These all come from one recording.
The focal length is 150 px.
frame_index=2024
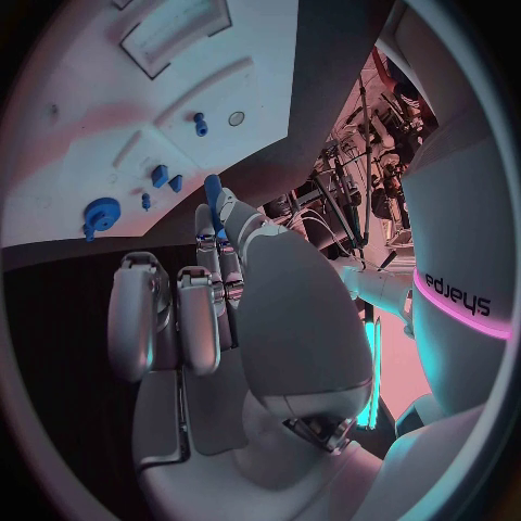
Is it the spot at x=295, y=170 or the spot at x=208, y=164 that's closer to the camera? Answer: the spot at x=208, y=164
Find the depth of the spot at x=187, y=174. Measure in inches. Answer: about 8.3 in
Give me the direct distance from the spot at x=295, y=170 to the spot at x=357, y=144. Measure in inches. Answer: about 103.7 in
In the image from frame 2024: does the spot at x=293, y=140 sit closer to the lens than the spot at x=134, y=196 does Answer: no
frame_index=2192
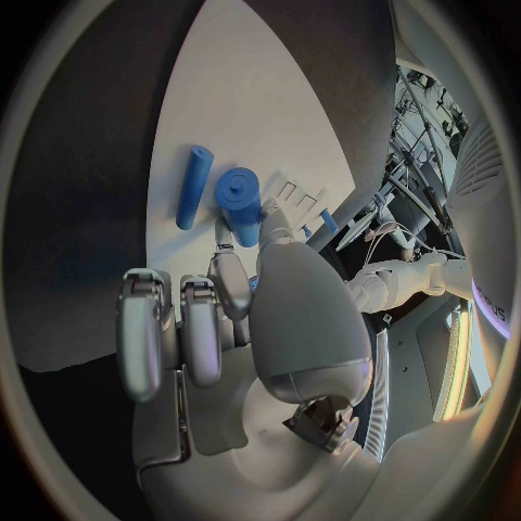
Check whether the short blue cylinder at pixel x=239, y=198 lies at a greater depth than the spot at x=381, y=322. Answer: no
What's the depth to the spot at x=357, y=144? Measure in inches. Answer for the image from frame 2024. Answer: about 75.6 in
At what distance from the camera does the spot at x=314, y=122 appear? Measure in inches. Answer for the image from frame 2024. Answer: about 9.1 in
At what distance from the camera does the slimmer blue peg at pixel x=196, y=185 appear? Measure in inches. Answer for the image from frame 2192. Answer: about 3.2 in
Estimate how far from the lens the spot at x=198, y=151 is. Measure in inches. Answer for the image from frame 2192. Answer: about 2.8 in
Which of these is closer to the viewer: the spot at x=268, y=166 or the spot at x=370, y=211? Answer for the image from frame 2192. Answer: the spot at x=268, y=166
